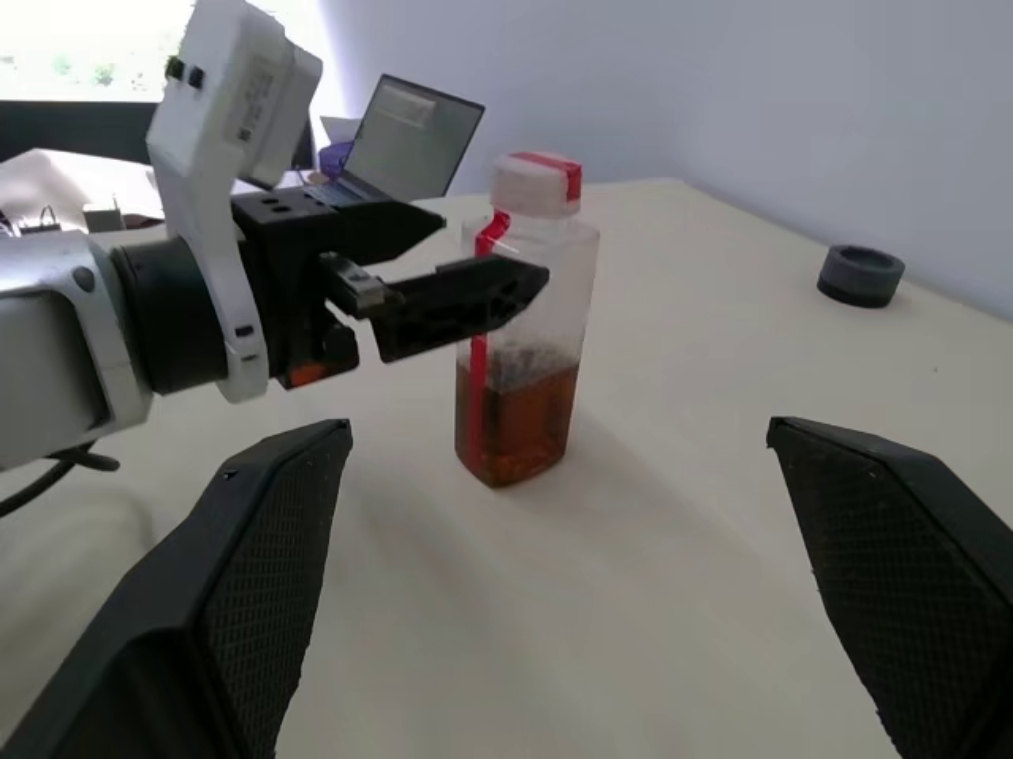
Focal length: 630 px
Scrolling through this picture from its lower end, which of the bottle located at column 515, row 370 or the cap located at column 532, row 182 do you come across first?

the bottle

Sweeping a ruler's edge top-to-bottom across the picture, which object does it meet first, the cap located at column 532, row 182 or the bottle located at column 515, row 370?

the cap

